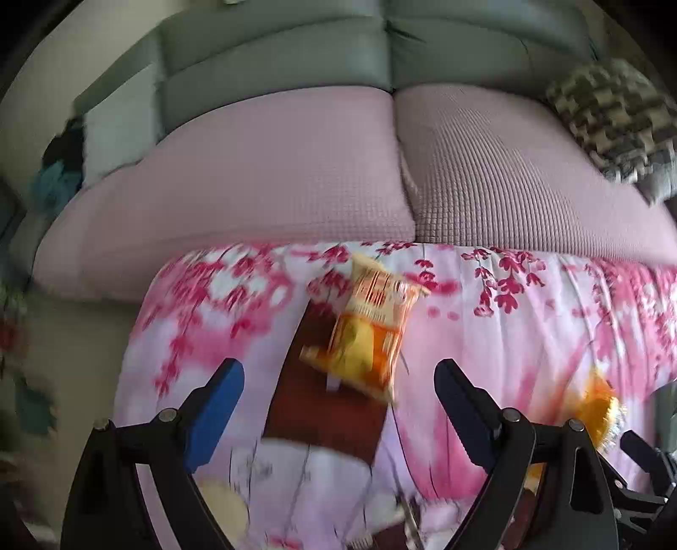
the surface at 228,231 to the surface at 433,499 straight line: 13 inches
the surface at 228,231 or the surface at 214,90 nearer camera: The surface at 228,231
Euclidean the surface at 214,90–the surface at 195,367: 31 inches
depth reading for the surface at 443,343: 7 inches
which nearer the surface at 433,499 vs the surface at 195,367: The surface at 433,499
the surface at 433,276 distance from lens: 8 inches
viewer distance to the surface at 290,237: 11 inches
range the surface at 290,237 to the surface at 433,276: 6 inches
